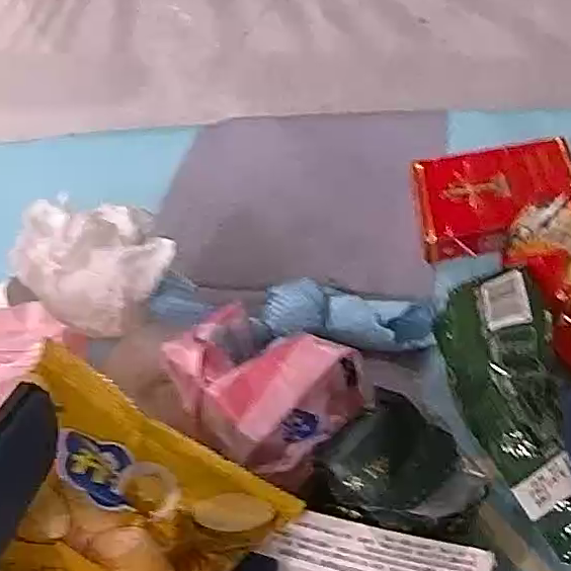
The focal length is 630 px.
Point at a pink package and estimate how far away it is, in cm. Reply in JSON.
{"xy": [274, 408], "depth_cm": 21.6}
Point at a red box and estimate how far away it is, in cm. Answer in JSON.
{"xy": [466, 197], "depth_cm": 32.0}
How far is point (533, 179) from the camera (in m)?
0.317
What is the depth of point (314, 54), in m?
1.018
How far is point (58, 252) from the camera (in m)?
0.240
